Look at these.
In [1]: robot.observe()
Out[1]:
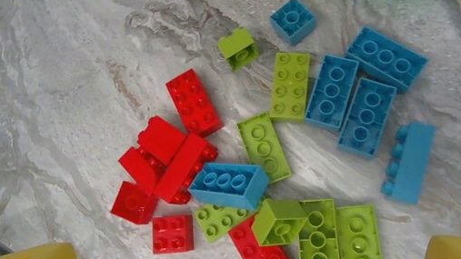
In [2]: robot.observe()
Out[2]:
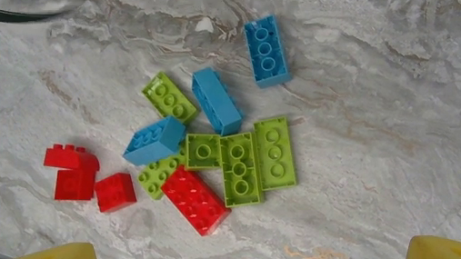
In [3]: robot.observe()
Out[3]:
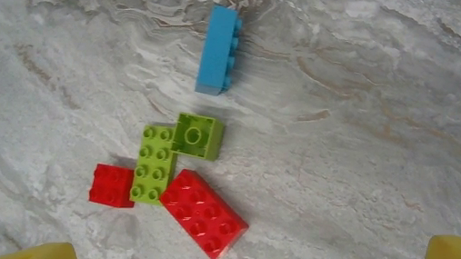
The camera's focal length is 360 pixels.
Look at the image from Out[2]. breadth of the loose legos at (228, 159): 3.1 cm.
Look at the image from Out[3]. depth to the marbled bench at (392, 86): 25.5 cm.
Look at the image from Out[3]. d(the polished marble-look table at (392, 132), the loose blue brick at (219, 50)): 13.9 cm.
